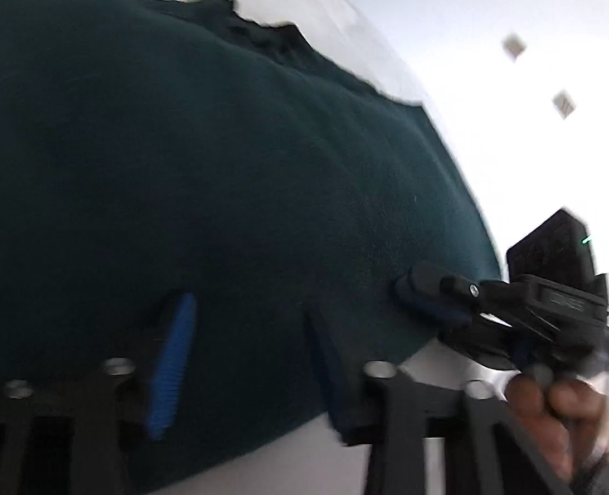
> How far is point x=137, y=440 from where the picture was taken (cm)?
5.7
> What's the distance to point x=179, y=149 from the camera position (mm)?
116
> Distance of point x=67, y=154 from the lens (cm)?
8.7
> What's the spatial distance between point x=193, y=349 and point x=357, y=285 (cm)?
8.8
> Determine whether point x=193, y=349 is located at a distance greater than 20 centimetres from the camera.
No.
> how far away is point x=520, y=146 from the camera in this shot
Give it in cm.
134.0
